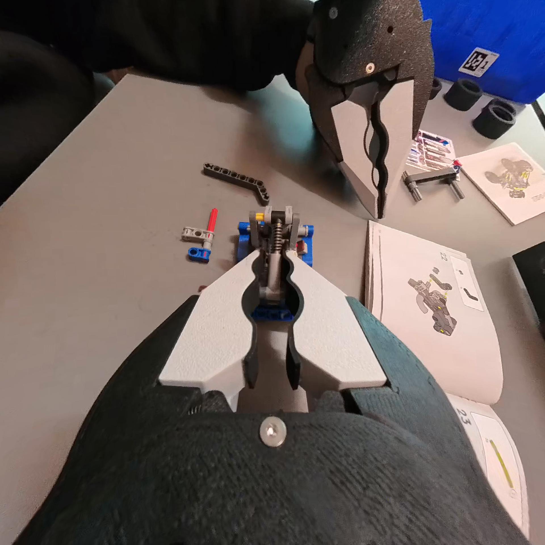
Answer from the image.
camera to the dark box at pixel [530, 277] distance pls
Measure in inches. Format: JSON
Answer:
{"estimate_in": 8.4}
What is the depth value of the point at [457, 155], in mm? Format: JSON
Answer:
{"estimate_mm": 296}
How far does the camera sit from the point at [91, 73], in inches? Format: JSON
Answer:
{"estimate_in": 9.8}
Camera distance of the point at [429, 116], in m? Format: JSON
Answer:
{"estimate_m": 0.322}
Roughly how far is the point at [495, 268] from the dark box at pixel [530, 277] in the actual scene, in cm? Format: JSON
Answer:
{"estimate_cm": 2.6}
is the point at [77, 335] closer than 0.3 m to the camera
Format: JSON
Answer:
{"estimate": true}
